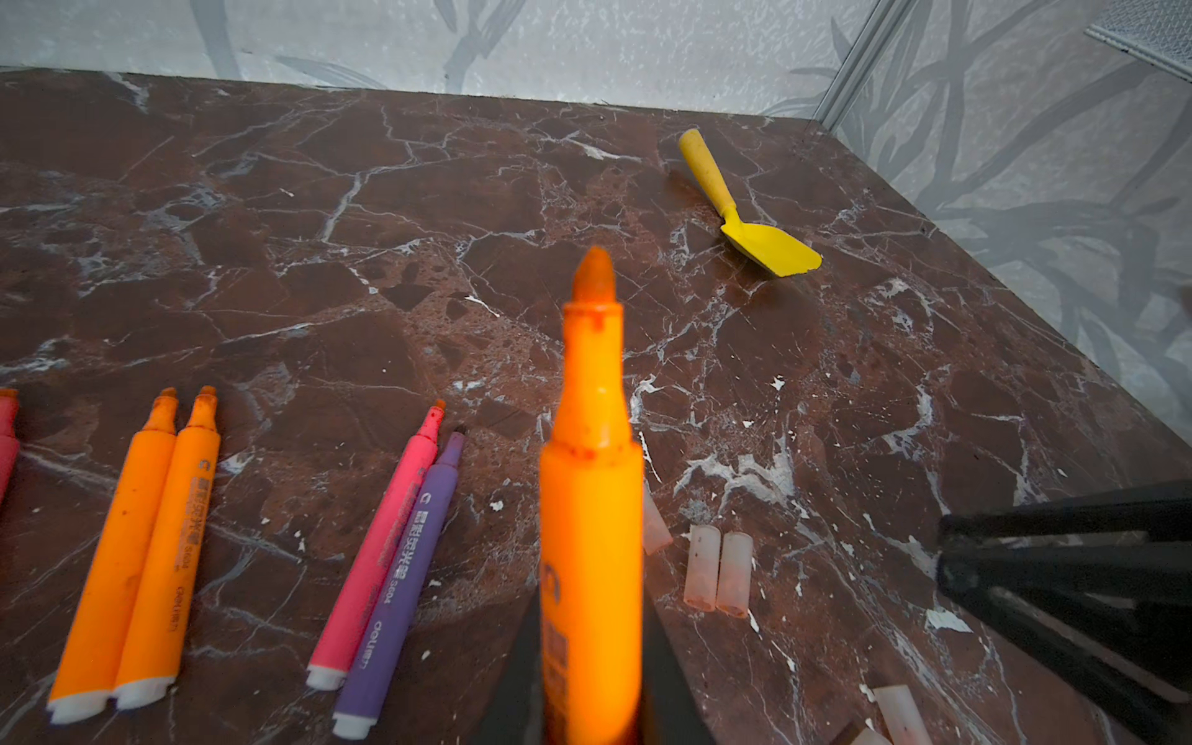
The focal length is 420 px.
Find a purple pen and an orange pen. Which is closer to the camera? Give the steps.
Purple pen: at (362, 696), depth ≈ 15.2 cm
Orange pen: at (593, 469), depth ≈ 5.4 cm
Comparison: 5.4 < 15.2
Answer: orange pen
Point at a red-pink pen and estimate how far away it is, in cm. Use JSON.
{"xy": [333, 658], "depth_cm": 15.6}
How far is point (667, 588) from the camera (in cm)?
21.2
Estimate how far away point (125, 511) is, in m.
0.165
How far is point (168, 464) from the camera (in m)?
0.181
